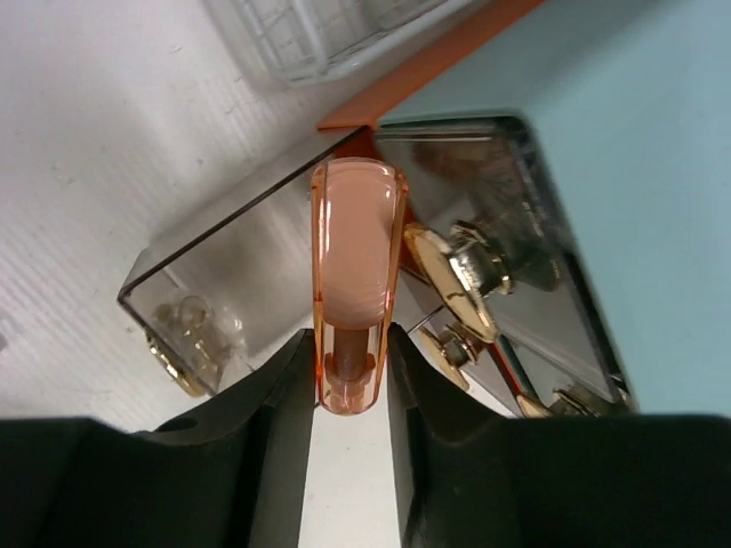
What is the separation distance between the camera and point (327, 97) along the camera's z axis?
21.0cm

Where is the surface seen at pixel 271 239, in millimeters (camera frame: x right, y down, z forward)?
(-47, -18, 219)

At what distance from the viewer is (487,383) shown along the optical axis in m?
0.23

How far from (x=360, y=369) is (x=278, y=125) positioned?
0.398 feet

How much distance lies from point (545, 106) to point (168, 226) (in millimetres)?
169

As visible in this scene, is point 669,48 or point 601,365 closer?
point 669,48

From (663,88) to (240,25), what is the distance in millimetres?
165

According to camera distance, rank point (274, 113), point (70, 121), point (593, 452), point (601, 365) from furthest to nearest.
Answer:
point (274, 113) > point (70, 121) > point (601, 365) > point (593, 452)

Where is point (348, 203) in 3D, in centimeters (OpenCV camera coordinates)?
(-0.5, -2.1, 12.6)

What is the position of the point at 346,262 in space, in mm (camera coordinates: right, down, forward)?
(-6, -4, 130)

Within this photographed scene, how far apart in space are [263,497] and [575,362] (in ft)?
0.31

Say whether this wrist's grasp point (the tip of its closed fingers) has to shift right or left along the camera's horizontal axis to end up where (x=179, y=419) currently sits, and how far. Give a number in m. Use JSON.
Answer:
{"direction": "left", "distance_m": 0.027}

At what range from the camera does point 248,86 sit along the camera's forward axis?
0.20 m

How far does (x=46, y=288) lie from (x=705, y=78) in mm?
232

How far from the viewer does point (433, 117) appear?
10.8 cm

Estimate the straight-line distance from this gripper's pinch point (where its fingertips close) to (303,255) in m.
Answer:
0.09

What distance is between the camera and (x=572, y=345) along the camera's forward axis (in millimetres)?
123

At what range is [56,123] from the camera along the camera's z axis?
17.4 centimetres

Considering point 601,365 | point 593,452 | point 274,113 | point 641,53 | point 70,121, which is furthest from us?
point 274,113

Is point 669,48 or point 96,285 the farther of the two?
point 96,285

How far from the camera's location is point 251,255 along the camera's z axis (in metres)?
0.22

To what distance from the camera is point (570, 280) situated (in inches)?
4.03

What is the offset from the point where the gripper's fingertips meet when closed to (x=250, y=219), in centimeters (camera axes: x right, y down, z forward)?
(-5.0, -4.6, 6.3)

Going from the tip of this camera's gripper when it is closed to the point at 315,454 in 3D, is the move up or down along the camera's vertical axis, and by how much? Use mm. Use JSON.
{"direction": "down", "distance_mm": 84}

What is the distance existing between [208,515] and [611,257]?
0.09m

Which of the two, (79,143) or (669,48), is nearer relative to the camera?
(669,48)

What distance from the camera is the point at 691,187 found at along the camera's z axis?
10.3 centimetres
